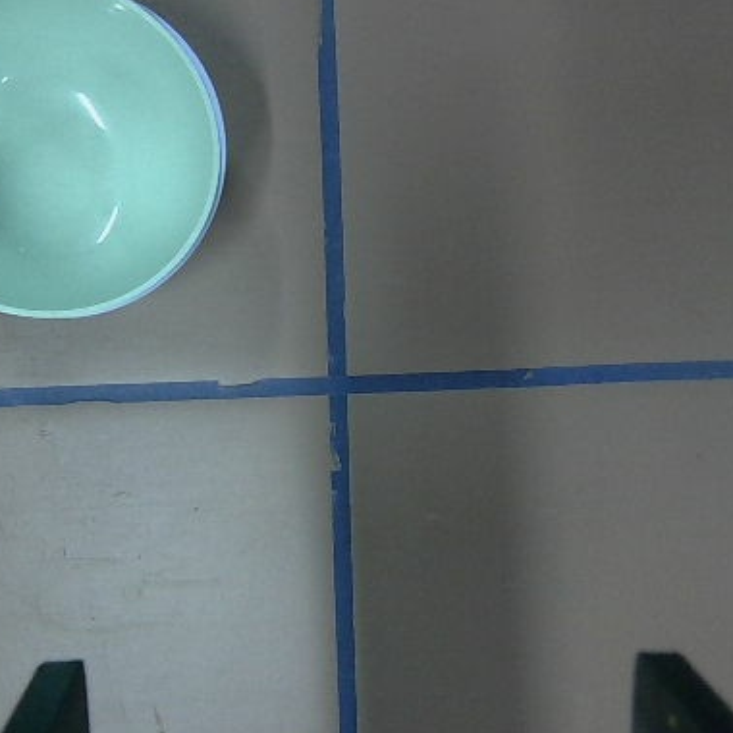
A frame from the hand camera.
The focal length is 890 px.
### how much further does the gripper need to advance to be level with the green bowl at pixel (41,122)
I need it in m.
About 0.32 m.

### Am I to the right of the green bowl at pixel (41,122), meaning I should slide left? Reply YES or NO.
YES.

